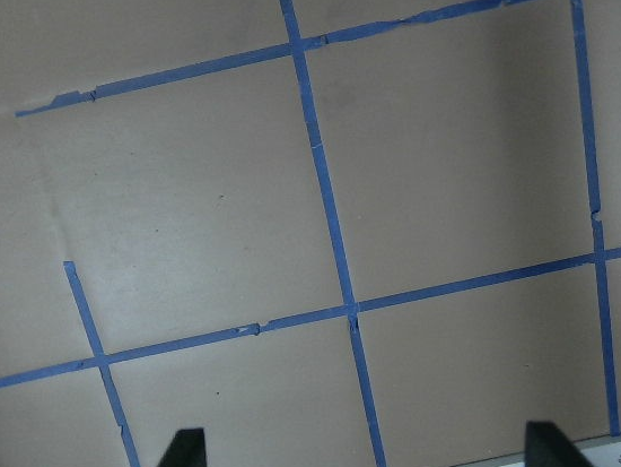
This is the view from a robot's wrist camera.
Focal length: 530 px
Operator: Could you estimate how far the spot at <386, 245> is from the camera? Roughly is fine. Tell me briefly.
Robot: Around 49 centimetres.
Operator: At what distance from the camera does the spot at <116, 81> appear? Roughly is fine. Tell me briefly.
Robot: About 46 centimetres from the camera.
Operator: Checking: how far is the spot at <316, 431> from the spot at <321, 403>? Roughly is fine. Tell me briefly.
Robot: ~3 centimetres
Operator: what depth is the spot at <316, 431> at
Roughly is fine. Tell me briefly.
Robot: About 53 centimetres.
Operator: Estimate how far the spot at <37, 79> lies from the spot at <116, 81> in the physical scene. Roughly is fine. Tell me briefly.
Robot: 7 centimetres
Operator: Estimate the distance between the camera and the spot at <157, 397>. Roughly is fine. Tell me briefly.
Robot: It's roughly 52 centimetres from the lens.
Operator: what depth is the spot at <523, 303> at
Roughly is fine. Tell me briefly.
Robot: It's about 50 centimetres away.
